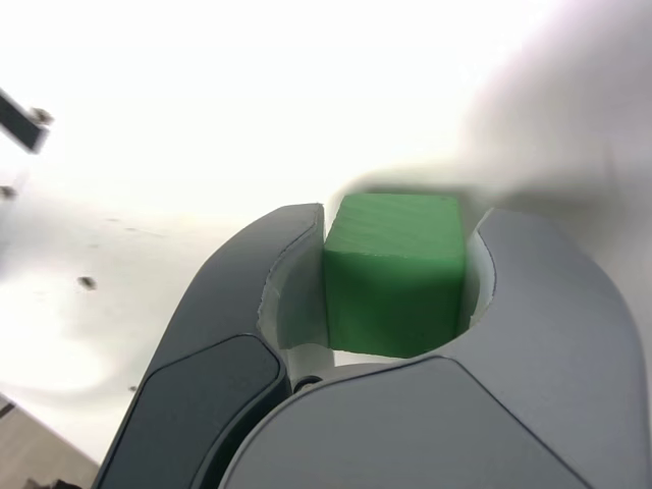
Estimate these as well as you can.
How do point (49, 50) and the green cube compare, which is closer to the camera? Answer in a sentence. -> Between point (49, 50) and the green cube, the one closer to the camera is the green cube.
